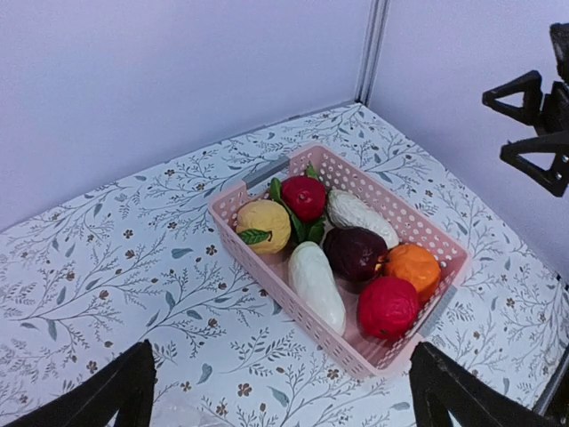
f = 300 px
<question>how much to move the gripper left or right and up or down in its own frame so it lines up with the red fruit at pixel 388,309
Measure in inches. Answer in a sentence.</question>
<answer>You'd move 4.5in to the right and 5.5in down.</answer>
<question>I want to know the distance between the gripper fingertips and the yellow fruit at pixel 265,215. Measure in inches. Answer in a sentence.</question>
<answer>Distance is 11.3in.</answer>
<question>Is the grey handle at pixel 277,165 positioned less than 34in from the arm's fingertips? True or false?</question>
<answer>True.</answer>
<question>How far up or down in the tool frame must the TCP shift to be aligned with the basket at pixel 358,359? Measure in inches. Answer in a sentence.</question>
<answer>Shift 5.9in down.</answer>
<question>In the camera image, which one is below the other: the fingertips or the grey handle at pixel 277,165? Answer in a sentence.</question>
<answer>The fingertips appear below the grey handle at pixel 277,165 in the camera image.</answer>
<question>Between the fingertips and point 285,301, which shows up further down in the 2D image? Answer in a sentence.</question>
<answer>The fingertips are further down in the 2D image.</answer>
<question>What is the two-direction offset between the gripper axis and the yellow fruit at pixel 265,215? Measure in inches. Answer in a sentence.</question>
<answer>You'd move 0.8in to the left and 3.2in down.</answer>
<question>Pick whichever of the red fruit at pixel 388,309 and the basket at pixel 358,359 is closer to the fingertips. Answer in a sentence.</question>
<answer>The basket, it's closer.</answer>
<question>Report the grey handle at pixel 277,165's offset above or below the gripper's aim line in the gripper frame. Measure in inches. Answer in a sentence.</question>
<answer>You'd move 1.5in down.</answer>
